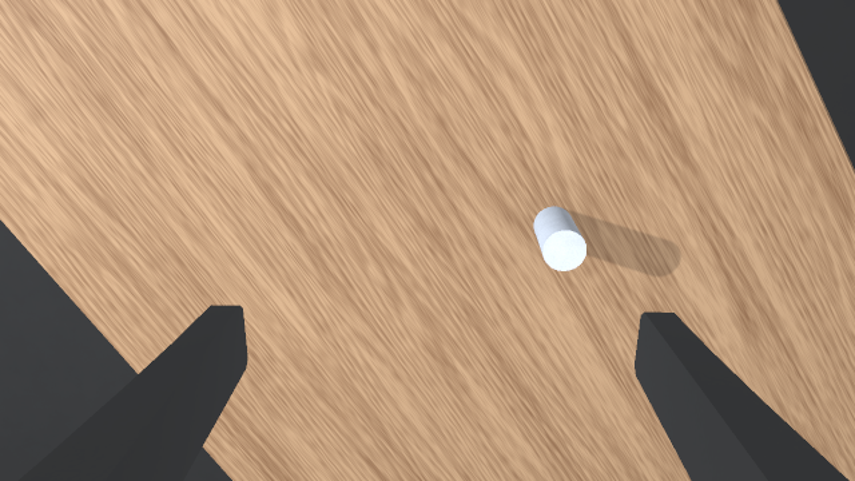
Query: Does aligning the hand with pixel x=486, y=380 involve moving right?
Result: yes
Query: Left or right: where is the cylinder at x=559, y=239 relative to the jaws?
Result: right
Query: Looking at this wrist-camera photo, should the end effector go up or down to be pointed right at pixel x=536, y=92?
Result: up
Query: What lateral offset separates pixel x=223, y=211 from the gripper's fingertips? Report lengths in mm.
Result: left 157
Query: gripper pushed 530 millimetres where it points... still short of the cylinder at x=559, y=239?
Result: no
